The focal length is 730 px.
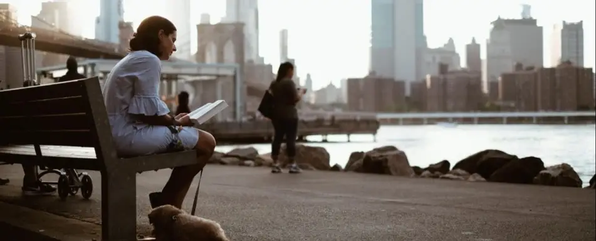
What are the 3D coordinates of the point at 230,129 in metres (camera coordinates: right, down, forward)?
(-5.26, 0.74, 57.28)

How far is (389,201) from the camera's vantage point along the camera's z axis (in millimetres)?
5918

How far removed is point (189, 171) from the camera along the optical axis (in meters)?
3.56

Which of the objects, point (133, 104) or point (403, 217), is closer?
point (133, 104)

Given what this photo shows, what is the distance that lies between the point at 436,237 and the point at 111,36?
511 inches

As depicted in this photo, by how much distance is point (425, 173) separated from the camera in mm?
11336

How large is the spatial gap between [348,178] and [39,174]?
3854mm

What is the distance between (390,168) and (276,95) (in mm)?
1922

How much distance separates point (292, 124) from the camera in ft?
30.8

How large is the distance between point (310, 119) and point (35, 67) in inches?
2837

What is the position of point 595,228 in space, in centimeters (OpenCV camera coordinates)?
(186, 68, 457)

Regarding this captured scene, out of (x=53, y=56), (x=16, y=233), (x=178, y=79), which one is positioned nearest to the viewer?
(x=16, y=233)

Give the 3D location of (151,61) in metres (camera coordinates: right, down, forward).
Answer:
(-0.65, -0.26, 3.28)

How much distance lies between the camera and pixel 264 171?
394 inches

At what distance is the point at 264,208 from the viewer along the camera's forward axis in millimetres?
5359

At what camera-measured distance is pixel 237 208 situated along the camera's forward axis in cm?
538

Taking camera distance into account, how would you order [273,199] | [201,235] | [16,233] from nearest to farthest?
1. [201,235]
2. [16,233]
3. [273,199]

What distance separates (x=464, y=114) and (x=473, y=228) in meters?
68.9

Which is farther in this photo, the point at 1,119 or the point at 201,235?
the point at 1,119

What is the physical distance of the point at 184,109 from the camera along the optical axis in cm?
1194

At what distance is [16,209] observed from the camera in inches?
186

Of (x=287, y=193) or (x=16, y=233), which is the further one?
(x=287, y=193)

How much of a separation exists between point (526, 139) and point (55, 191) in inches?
2429
